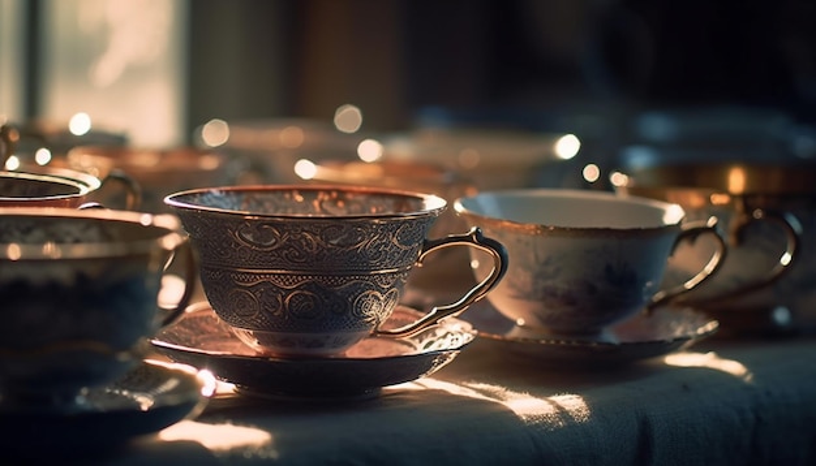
The image puts the saucer at column 312, row 370 at a depth of seven hundred thirty-eight millimetres.
Judging by eye, the white teacup at column 582, row 257 is eight hundred thirty-one millimetres from the camera.
From the viewpoint of this photo, the cup lip at column 422, row 197 is seven hundred ninety-nine millimetres away.
Straight-line distance, the cup lip at column 422, row 197 to the teacup at column 317, row 260: seventy-two millimetres.
From the viewpoint of this photo, the teacup at column 317, row 260 is seven hundred forty-four millimetres away.
The spot at column 106, row 396 is at a depth of six hundred ninety-nine millimetres.
